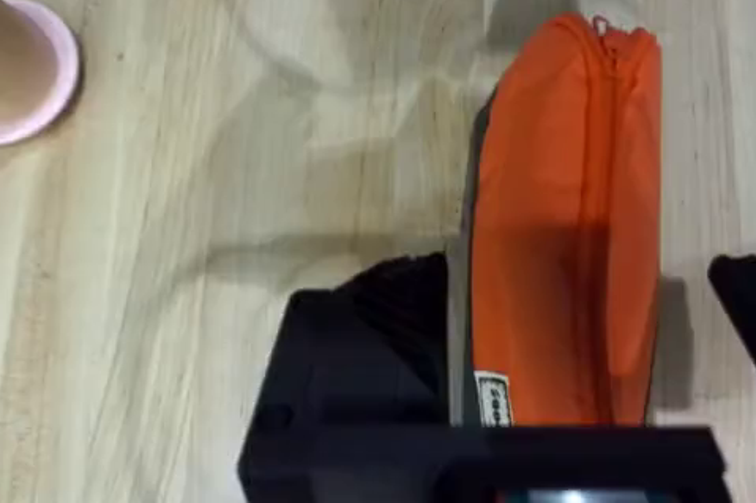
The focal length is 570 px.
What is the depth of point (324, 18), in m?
0.31
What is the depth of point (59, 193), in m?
0.29
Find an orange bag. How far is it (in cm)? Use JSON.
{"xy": [565, 219], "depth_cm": 20.8}
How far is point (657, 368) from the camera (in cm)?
28.7
